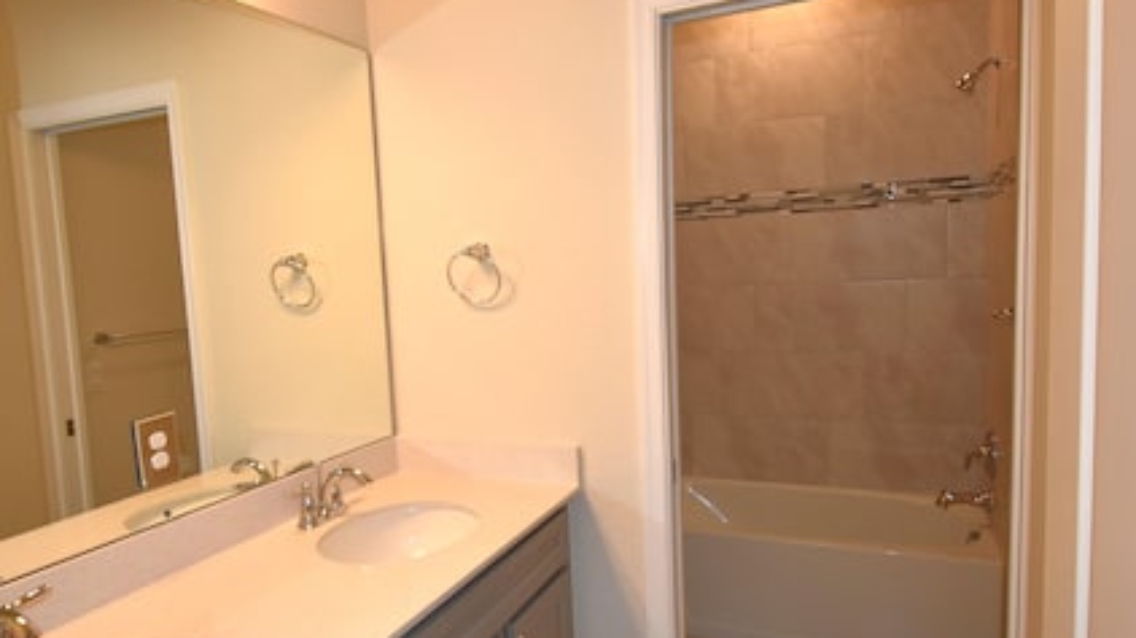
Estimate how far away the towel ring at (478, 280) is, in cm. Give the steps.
Endpoints: (459, 247), (492, 309)
Real span ~ 18.9 cm
Apparent span = sqrt((492 - 459)**2 + (309 - 247)**2) = 70 px
Focal length ~ 730 px
Depth = focal length * real span / apparent span = 730 * 18.9 / 70 = 197.1 cm
